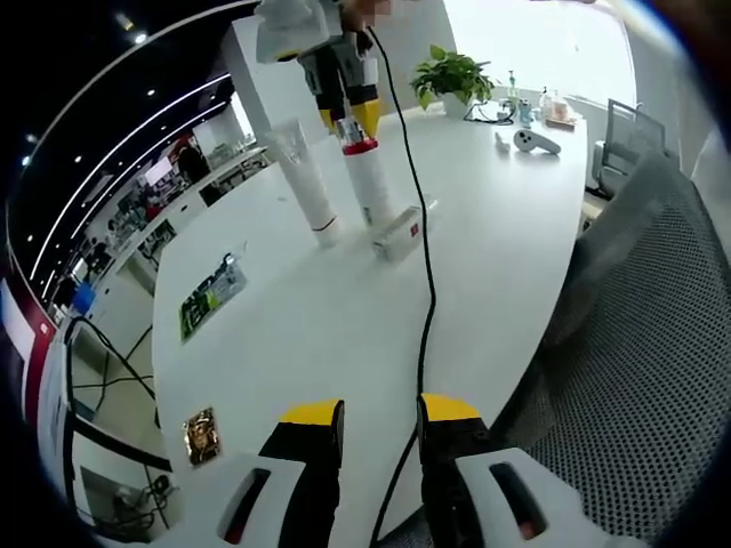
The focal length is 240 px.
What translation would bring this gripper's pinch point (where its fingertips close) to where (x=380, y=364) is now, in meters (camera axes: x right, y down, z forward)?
(0.006, 0.016, 0.082)

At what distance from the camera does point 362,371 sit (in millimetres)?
206

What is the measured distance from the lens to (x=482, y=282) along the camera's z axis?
0.777 feet

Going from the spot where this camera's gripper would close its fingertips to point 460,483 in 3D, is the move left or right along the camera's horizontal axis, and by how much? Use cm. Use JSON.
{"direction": "right", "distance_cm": 2.7}

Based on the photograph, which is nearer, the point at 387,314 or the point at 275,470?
the point at 275,470

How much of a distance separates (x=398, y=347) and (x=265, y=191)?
2.239 feet

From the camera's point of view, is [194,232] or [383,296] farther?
[194,232]

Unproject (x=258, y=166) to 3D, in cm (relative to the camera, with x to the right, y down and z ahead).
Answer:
(-197.5, -205.3, 329.6)

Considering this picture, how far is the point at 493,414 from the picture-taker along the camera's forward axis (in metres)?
0.151

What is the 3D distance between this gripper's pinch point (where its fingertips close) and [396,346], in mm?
93

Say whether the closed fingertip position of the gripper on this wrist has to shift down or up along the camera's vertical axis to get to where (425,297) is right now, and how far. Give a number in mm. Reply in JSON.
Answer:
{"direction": "up", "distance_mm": 42}

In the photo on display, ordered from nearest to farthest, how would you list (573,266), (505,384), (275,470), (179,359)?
(275,470) → (505,384) → (573,266) → (179,359)

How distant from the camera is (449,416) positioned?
0.293 ft

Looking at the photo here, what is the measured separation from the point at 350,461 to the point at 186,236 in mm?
908

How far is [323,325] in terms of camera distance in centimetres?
25.1

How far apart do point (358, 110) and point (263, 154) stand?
2.509 m

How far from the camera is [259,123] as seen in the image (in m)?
2.060

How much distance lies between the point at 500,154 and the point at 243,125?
20.352ft

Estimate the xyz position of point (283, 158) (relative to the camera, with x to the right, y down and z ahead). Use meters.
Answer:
(-0.113, -0.158, 0.245)

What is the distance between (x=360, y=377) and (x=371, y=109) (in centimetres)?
26.8

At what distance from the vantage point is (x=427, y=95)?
853mm

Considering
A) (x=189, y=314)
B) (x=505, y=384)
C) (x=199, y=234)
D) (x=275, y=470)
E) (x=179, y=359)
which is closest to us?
(x=275, y=470)

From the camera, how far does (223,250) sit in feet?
1.498

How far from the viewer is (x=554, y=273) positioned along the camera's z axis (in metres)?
0.217

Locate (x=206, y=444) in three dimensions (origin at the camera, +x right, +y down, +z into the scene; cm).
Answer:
(-18.9, 17.2, 17.4)

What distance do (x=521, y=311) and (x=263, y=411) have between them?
0.270 meters
